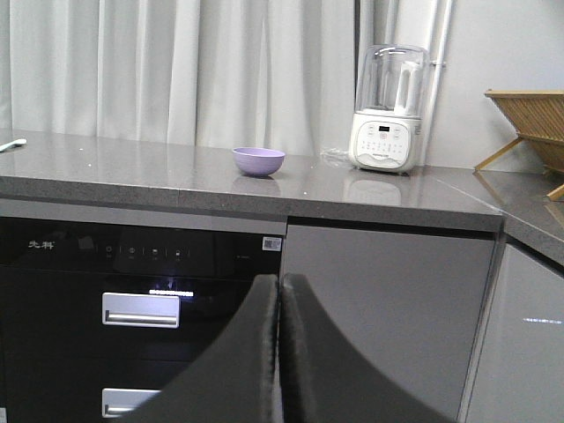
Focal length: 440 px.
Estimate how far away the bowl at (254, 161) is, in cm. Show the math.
Physical size ≈ 11.4 cm
Opposite edges: (235, 161), (282, 161)
Size in pixels = 282 - 235 = 47 px
Distance from the camera = focal length * physical size / size in pixels = 440 * 11.4 / 47 = 106.7 cm
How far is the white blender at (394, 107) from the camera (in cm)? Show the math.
Physical size ≈ 18.7 cm
Opposite edges: (356, 102), (420, 111)
Size in pixels = sqrt((420 - 356)^2 + (111 - 102)^2) = 65 px
Distance from the camera = focal length * physical size / size in pixels = 440 * 18.7 / 65 = 126.6 cm
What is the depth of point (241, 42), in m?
1.361
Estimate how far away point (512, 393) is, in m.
0.886
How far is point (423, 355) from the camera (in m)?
1.035
